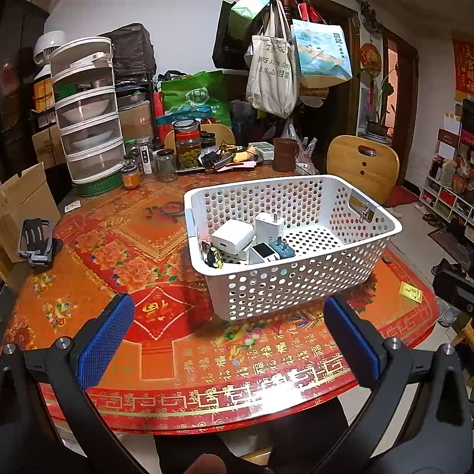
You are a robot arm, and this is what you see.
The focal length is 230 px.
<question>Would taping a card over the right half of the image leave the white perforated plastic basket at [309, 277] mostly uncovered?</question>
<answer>No</answer>
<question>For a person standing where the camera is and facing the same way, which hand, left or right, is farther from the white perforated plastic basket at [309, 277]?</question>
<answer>Left</answer>
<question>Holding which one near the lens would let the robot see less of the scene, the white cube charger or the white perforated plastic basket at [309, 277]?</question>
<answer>The white perforated plastic basket</answer>
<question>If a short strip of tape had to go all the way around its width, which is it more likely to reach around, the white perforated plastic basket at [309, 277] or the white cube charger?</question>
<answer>The white cube charger</answer>
